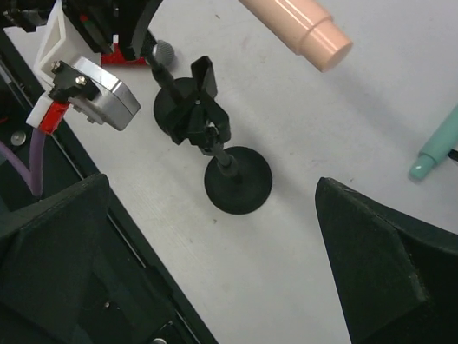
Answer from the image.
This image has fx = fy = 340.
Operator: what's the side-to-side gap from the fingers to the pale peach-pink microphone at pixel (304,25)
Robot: Estimate: 5.2 cm right.
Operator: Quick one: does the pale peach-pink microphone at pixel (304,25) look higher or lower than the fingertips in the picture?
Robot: In the picture, the pale peach-pink microphone at pixel (304,25) appears higher than the fingertips.
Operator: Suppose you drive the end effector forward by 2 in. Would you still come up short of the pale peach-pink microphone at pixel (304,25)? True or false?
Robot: true
